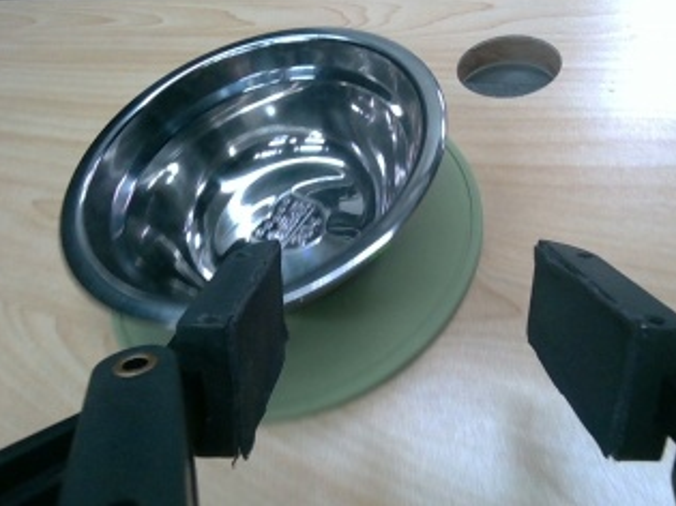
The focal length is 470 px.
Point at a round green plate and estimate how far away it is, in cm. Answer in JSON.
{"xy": [368, 326], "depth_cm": 16.3}
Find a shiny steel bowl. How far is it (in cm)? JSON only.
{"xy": [277, 146], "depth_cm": 20.7}
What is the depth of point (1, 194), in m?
0.265
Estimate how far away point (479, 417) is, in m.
0.142
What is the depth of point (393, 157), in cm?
18.2
